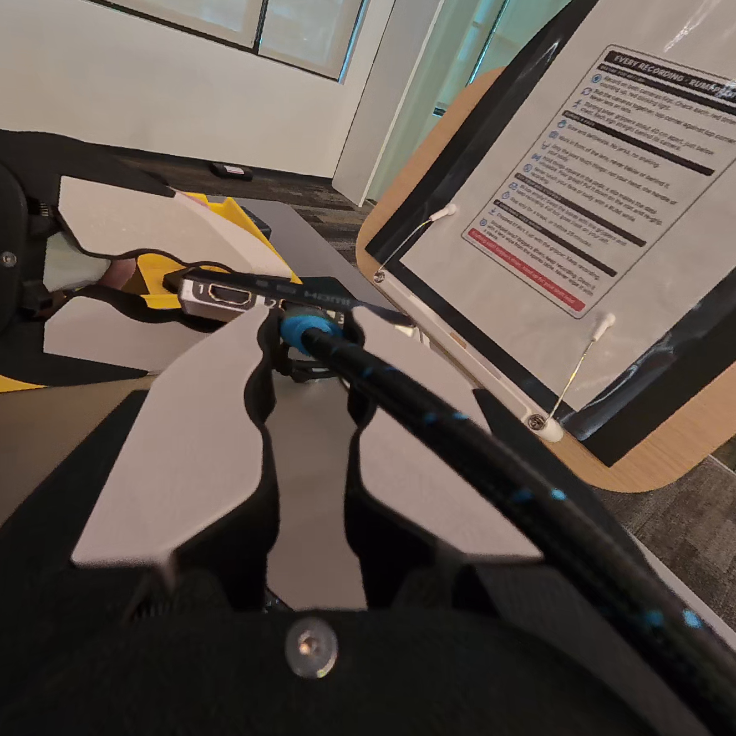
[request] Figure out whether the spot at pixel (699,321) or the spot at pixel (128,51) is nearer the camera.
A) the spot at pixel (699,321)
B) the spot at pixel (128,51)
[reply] A
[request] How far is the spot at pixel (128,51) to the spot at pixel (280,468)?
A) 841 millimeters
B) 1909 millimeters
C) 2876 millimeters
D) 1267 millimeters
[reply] C
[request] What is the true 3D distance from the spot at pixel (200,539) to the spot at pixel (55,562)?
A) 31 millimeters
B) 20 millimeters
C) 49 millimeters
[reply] B
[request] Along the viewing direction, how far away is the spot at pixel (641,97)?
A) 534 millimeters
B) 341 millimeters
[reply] B
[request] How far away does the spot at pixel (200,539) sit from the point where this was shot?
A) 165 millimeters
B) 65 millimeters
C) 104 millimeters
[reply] B
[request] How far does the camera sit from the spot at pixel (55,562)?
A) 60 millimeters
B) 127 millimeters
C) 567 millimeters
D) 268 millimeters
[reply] A
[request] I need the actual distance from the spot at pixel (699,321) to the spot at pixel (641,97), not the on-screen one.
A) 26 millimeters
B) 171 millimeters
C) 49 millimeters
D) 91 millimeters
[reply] B
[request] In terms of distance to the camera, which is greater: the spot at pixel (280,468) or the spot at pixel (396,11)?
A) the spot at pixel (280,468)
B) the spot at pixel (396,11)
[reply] B
